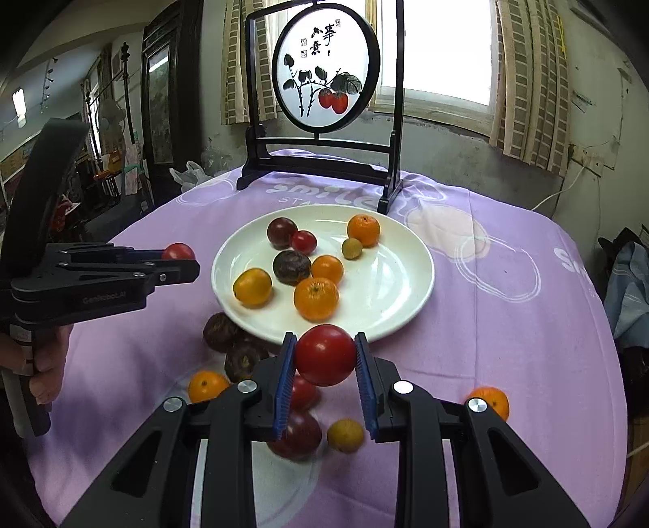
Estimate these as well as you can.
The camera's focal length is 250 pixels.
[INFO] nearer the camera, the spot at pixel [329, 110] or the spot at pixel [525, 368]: spot at pixel [525, 368]
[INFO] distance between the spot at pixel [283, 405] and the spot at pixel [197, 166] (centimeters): 133.6
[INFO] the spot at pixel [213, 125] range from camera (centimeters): 126.4
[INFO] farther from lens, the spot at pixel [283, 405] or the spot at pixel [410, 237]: spot at pixel [410, 237]
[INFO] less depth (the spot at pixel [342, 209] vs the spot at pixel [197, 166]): spot at pixel [342, 209]
